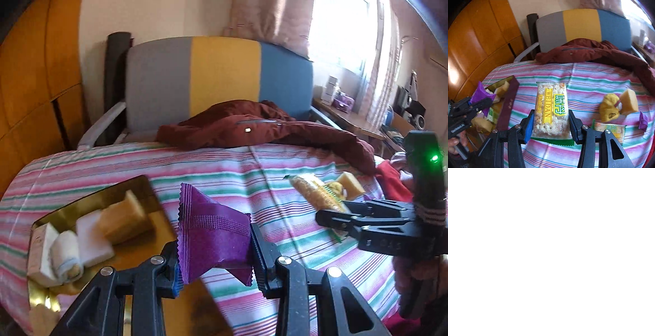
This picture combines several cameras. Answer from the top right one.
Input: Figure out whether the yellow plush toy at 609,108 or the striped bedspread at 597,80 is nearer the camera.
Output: yellow plush toy
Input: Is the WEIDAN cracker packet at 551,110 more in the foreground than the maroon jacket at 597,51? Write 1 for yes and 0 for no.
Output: 1
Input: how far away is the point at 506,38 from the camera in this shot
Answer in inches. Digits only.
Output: 35.5
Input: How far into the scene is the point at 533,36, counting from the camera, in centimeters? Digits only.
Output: 91.1
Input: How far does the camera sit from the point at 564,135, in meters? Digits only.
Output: 0.089
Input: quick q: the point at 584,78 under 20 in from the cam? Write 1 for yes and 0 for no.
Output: 1
